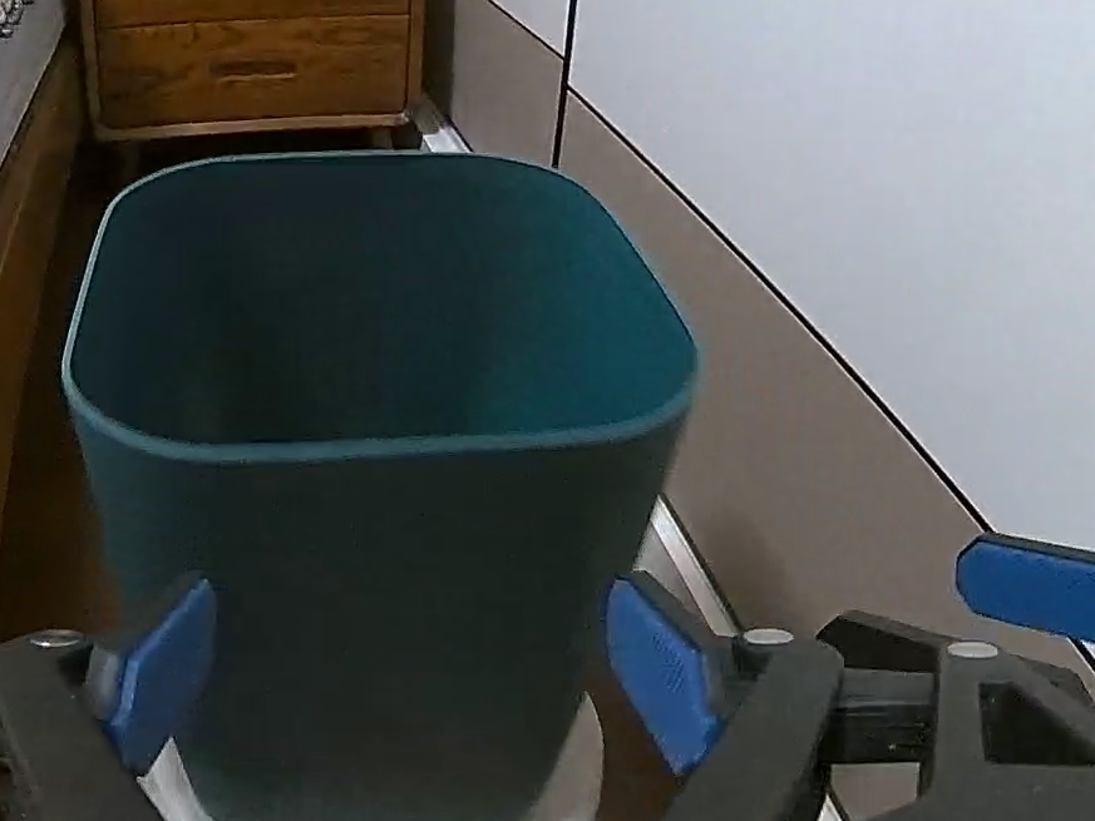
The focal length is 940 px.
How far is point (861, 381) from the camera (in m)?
0.486
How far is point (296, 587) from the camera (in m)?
0.299
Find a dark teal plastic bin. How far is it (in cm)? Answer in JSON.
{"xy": [384, 392], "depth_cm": 50.8}
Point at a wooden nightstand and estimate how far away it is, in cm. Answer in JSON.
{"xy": [231, 1], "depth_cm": 120.7}
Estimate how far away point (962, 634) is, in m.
0.401
